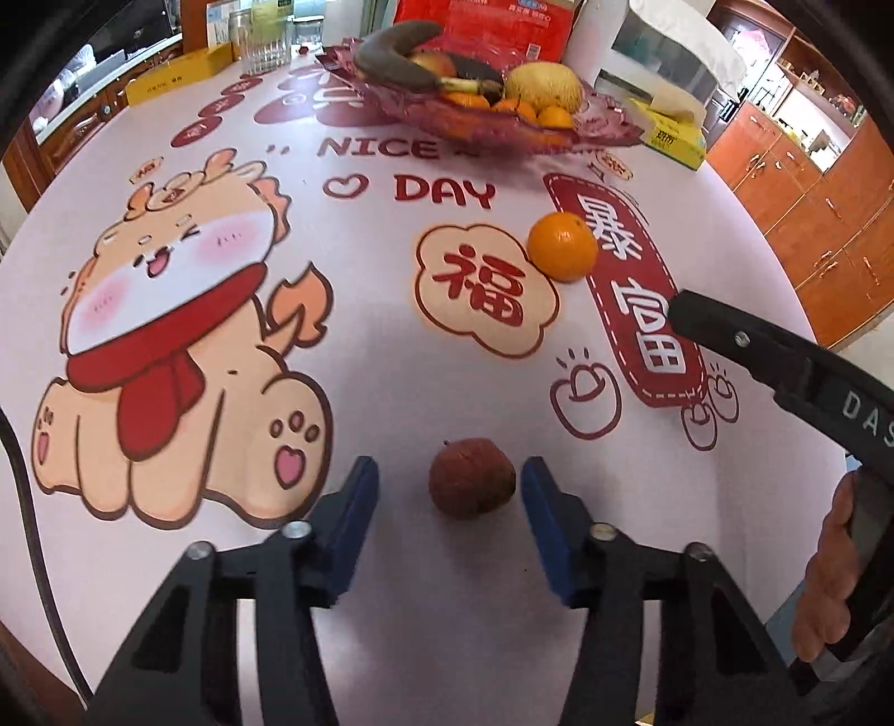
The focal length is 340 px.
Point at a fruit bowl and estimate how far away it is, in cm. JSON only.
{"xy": [502, 130], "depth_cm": 15.5}
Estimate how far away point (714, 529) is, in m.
0.15
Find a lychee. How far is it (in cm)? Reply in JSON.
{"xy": [470, 476], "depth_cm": 11.2}
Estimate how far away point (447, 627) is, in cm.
11.0
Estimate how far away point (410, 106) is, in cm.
15.3
